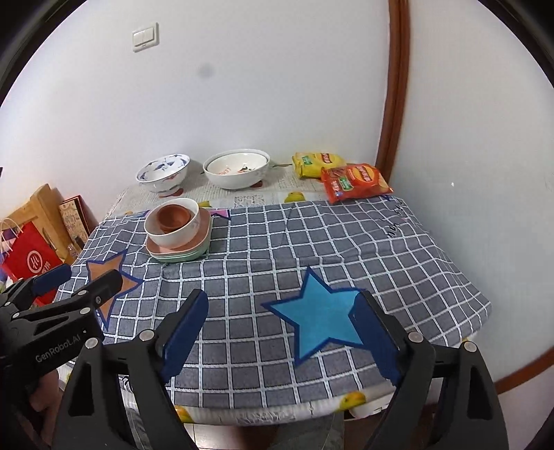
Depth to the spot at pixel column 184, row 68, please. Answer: approximately 17.6 inches
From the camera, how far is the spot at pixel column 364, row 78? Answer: approximately 21.2 inches
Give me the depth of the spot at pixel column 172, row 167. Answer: approximately 24.7 inches
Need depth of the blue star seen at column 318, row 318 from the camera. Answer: approximately 12.2 inches
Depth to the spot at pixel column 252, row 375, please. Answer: approximately 9.7 inches
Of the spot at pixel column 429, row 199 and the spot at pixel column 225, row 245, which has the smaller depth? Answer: the spot at pixel column 225, row 245
